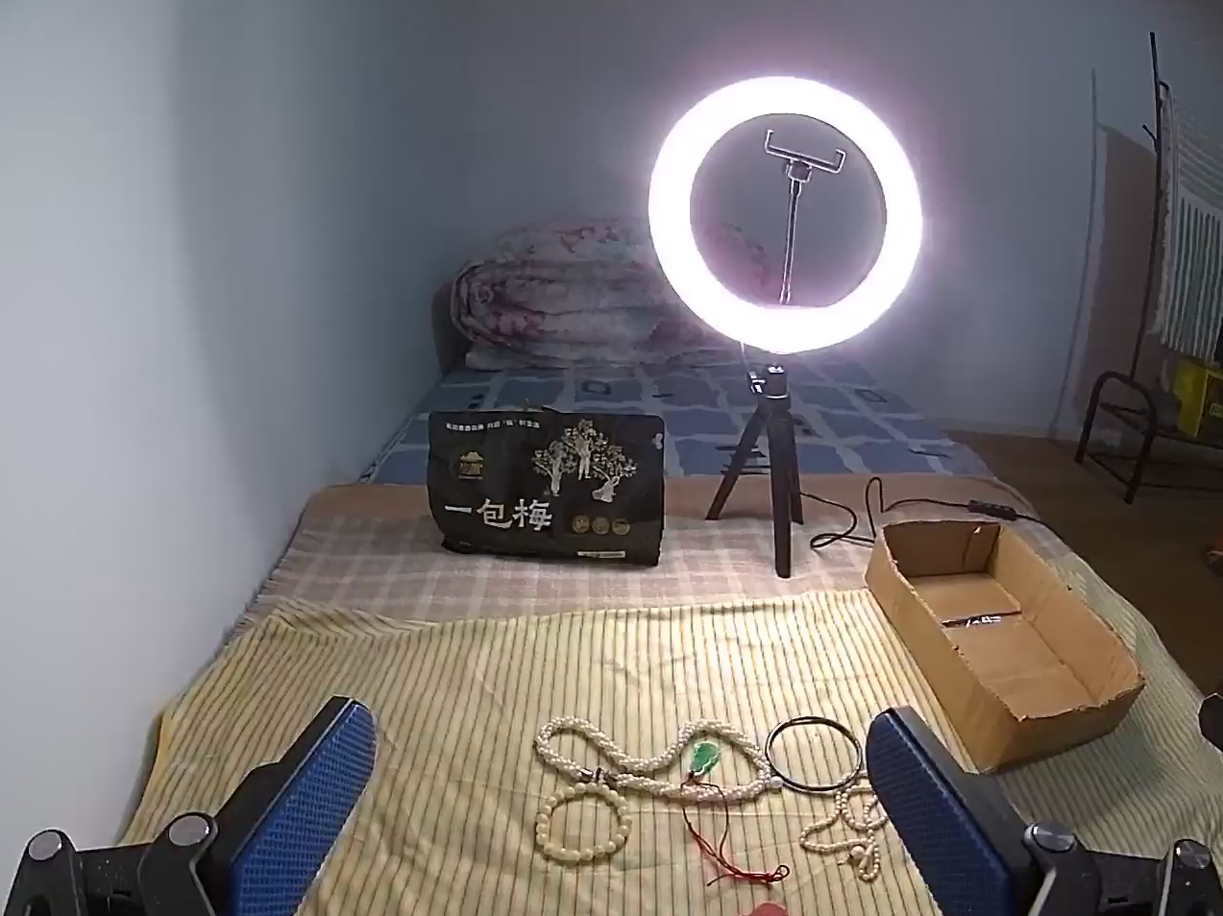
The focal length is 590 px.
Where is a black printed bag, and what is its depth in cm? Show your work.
Location: (514, 480)
Opposite edges: (428, 478), (663, 490)
Apparent span = √((663 - 428)² + (490 - 478)²) = 235 px
Actual span ≈ 23.5 cm
Depth = focal length · actual span / apparent span = 590 · 23.5 / 235 = 59.0 cm
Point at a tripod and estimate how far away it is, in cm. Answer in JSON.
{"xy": [770, 384], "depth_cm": 54.6}
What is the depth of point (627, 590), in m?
0.549
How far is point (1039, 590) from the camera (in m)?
0.468
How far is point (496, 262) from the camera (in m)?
1.121
